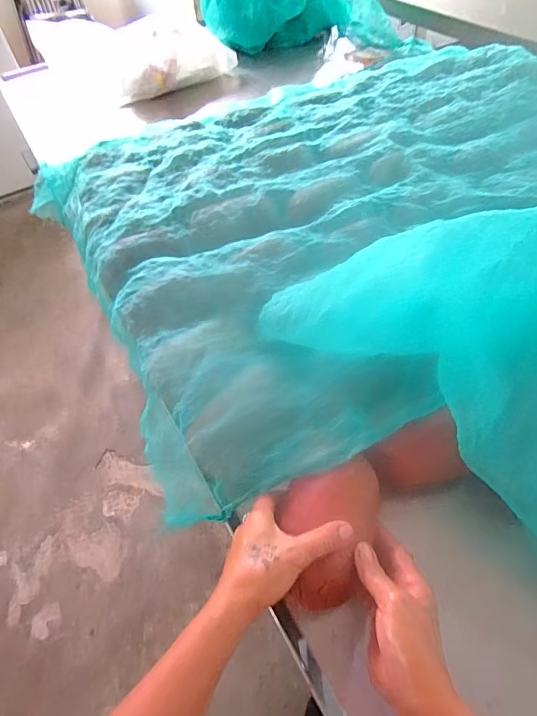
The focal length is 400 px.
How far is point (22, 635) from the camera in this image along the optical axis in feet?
3.550

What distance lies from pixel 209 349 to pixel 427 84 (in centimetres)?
77.6

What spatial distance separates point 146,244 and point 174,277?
0.101 metres

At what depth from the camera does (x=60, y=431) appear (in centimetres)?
143.2

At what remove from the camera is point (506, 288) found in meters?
0.423

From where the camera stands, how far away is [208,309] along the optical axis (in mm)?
531

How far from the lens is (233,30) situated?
3.939 feet

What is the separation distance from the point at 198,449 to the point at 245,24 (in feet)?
4.340

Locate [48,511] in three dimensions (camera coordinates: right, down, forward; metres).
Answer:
(-0.693, 0.482, 1.251)

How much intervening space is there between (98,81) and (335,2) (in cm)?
81.3

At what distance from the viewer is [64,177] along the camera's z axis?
31.03 inches

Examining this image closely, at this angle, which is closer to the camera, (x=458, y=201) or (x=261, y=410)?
(x=261, y=410)

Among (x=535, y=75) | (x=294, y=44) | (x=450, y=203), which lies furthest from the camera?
(x=294, y=44)

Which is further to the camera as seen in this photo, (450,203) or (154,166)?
(154,166)

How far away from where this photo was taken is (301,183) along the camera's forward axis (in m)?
0.652

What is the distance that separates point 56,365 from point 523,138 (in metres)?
1.620

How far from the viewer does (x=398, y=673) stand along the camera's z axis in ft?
0.934

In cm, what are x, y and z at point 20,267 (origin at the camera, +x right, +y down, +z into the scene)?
(-127.1, -46.2, 203.7)

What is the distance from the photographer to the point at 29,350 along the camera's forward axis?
1647 millimetres

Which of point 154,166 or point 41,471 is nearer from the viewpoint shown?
point 154,166

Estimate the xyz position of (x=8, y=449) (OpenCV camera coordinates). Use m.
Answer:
(-0.902, 0.319, 1.381)

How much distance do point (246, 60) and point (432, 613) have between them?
4.863 ft

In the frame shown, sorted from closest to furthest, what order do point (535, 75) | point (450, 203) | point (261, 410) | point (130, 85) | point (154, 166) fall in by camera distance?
point (261, 410) < point (450, 203) < point (154, 166) < point (535, 75) < point (130, 85)
